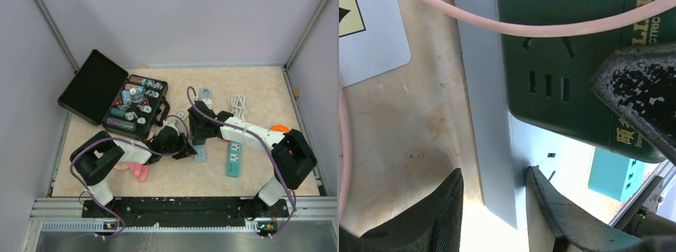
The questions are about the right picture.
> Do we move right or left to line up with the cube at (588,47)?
Right.
